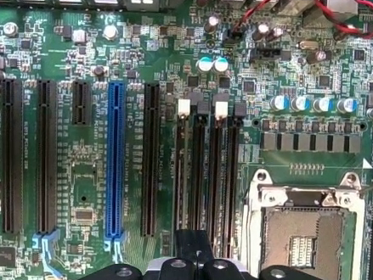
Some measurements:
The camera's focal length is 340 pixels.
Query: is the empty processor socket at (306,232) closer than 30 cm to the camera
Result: yes
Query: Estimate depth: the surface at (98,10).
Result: 19.6 cm from the camera.
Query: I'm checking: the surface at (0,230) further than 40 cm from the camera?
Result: no
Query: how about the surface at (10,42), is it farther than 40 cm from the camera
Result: no
